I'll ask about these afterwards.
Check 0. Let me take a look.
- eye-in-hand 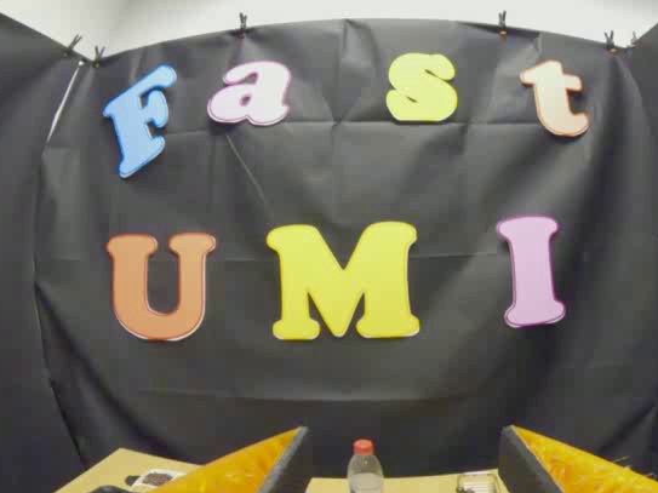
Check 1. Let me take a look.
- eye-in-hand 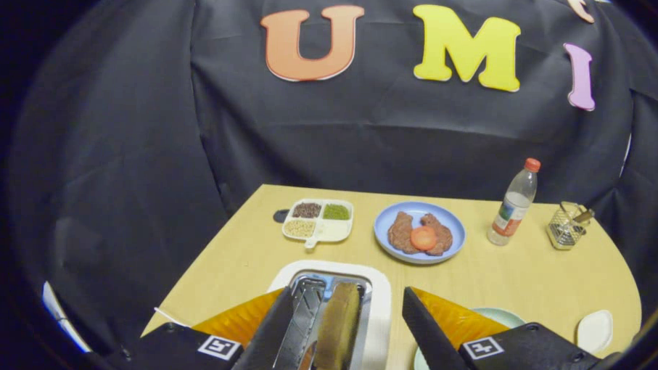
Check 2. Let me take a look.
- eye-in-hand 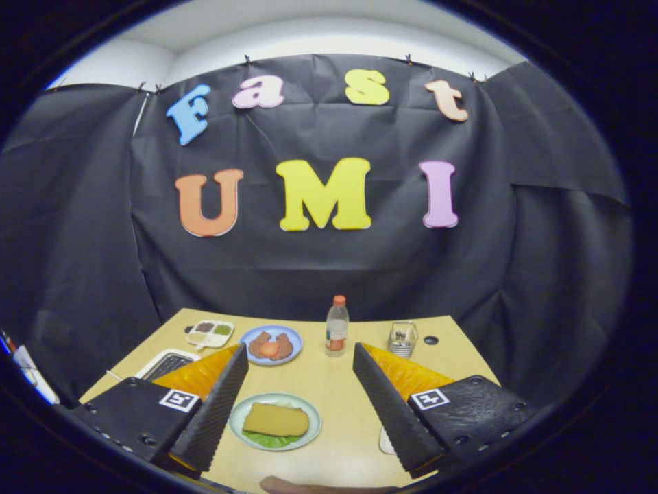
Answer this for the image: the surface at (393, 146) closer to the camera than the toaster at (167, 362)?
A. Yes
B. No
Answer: B. No
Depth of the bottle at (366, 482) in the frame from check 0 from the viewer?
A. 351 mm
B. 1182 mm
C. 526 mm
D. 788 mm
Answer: C. 526 mm
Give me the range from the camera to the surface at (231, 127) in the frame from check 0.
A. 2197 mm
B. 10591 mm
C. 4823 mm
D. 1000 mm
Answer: D. 1000 mm
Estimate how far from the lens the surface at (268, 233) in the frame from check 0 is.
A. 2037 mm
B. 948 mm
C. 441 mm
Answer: B. 948 mm
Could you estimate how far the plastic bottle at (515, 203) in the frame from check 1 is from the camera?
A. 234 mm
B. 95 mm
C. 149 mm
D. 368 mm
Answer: D. 368 mm
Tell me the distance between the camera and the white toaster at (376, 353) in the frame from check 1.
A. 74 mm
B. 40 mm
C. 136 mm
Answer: C. 136 mm
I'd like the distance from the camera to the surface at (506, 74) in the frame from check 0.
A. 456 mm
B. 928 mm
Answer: B. 928 mm
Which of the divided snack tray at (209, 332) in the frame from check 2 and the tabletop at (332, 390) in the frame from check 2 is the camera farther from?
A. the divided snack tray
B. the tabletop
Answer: A. the divided snack tray
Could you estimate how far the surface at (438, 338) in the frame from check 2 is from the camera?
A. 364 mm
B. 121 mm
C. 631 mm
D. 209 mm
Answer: C. 631 mm
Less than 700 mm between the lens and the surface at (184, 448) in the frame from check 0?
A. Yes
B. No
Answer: B. No
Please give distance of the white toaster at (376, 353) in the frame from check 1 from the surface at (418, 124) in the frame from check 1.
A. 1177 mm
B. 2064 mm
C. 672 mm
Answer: C. 672 mm
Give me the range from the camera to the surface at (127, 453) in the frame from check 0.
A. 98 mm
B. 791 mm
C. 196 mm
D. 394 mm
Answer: B. 791 mm
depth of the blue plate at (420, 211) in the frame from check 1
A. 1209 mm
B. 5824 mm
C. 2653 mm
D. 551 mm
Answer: D. 551 mm
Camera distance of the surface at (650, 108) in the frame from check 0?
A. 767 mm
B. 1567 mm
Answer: A. 767 mm
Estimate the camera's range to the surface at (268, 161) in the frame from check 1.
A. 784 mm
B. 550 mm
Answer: A. 784 mm
